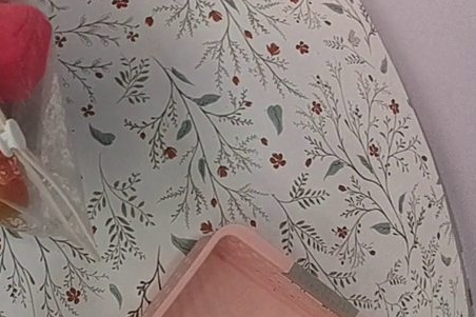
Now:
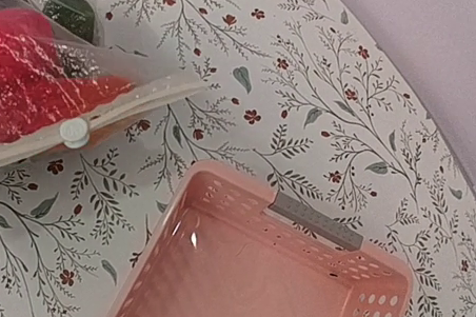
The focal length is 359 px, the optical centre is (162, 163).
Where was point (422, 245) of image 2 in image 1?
[404, 305]
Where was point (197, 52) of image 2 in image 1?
[235, 80]
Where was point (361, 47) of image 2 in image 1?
[394, 101]
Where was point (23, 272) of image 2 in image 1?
[30, 284]
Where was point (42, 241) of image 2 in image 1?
[52, 257]
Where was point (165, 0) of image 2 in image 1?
[211, 14]
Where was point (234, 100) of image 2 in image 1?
[263, 140]
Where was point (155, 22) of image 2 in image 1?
[197, 38]
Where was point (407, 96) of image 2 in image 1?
[424, 158]
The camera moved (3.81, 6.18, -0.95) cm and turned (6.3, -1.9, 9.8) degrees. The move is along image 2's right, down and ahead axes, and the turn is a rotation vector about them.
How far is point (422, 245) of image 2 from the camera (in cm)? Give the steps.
In image 1: (404, 305)
Lens distortion: too large to triangulate
Depth by eye ≈ 32.3 cm
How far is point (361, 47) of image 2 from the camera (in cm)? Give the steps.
In image 1: (394, 101)
Lens distortion: too large to triangulate
Depth by eye ≈ 39.7 cm
